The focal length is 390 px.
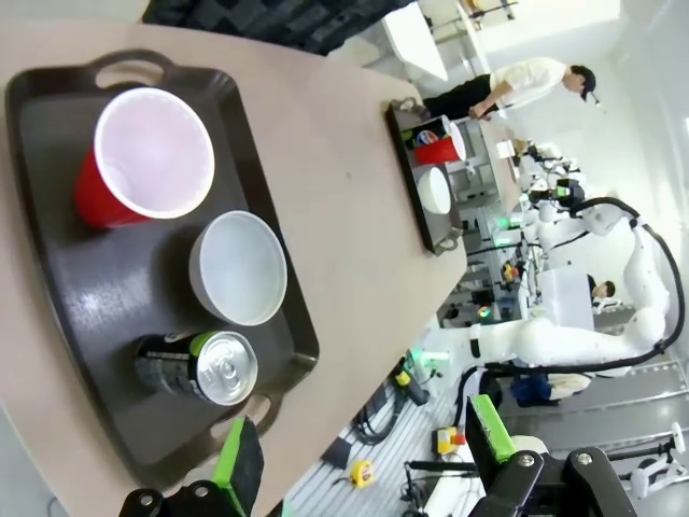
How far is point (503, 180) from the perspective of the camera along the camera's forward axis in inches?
101.10

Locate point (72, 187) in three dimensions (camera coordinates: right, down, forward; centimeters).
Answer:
(-22.8, -6.9, 28.1)

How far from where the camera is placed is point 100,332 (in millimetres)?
290

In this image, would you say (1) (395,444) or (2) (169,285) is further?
(1) (395,444)

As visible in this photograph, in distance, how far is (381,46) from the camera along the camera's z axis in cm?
121.4

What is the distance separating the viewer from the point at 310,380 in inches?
20.79

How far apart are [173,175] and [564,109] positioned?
4.860 metres

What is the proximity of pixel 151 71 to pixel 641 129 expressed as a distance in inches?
195.73

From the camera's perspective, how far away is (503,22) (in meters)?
3.367

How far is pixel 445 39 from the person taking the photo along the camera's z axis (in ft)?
12.461

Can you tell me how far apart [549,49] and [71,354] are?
464.1 cm

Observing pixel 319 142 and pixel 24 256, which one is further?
pixel 319 142

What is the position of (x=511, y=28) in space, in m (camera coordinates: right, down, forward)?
(1.872, -2.537, 3.322)

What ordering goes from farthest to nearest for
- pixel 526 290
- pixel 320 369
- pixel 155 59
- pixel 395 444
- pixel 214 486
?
pixel 526 290, pixel 395 444, pixel 320 369, pixel 155 59, pixel 214 486

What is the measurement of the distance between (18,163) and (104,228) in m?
0.100

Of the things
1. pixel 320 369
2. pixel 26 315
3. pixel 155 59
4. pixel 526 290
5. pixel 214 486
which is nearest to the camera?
pixel 214 486

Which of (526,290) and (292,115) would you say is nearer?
(292,115)

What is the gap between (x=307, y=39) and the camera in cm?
61.8

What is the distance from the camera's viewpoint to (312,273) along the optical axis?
562mm

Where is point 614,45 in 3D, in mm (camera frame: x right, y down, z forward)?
(3123, -2482, 3063)

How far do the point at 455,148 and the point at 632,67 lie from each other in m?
4.203

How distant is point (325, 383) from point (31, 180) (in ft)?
1.498

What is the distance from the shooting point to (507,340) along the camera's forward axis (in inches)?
40.16
